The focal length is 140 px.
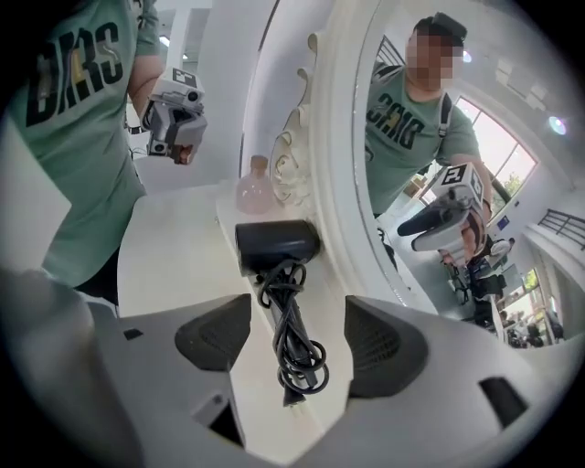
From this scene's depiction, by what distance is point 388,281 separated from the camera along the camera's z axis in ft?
0.464

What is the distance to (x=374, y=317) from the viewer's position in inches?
2.08

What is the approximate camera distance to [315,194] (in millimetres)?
178

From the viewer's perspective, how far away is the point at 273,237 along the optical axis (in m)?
0.161

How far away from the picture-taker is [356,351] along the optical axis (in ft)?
0.220

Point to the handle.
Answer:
[291, 339]

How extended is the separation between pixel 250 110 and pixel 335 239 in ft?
2.226

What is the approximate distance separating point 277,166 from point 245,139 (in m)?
0.546

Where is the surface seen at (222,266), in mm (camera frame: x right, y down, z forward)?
(-155, 77, 273)

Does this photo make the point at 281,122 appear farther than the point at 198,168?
No

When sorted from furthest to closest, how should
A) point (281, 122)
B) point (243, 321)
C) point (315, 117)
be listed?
point (281, 122) > point (315, 117) > point (243, 321)

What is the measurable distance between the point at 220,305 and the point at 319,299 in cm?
20.1

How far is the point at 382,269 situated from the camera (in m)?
0.146

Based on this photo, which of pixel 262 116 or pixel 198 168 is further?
pixel 198 168

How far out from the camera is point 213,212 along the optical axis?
1.076ft

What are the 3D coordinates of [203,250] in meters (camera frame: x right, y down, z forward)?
(-0.203, 0.045, 0.274)

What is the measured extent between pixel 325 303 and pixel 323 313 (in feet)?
0.067

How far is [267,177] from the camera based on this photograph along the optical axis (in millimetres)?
254
